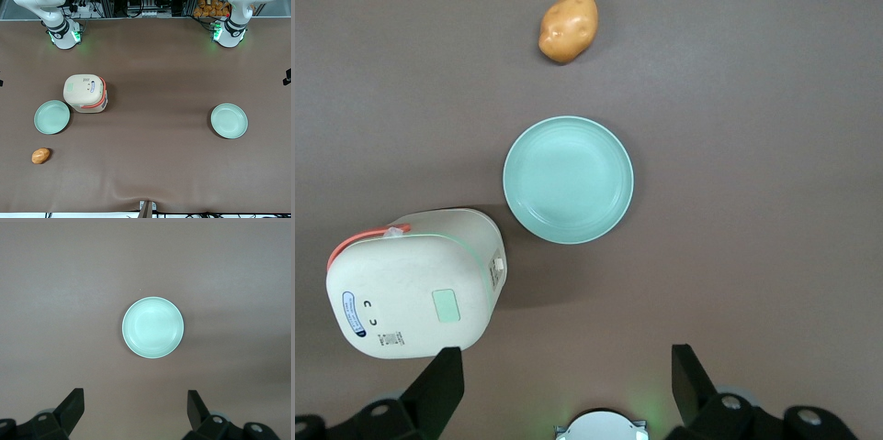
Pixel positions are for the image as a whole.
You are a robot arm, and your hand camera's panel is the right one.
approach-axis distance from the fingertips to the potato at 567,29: 33.8 cm
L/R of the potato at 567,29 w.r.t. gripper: left
